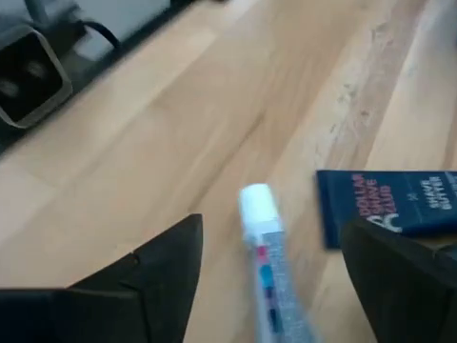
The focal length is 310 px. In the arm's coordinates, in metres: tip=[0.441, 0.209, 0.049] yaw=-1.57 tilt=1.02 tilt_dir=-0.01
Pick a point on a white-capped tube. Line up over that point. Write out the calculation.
White-capped tube: pixel (262, 241)
Going straight down, the gripper lands at: (265, 252)
Error right in the image ≈ -0.001 m
Error up in the image ≈ 0.005 m
Image right, in the arm's axes = (cos(yaw), sin(yaw)) = (cos(-1.57), sin(-1.57)) = (0.001, -1.000)
Image up, in the arm's axes = (-sin(yaw), cos(yaw)) = (1.000, 0.001)
Move = error right × image right + error up × image up = -0.001 × (0.001, -1.000) + 0.005 × (1.000, 0.001) = (0.005, 0.001) m
New position = tip + move = (0.441, 0.209) + (0.005, 0.001) = (0.446, 0.210) m
Length of the move = √(0.005² + 0.001²) = 0.005 m
Lined up before moving (within 0.02 m)? 0.005 < 0.02, so yes
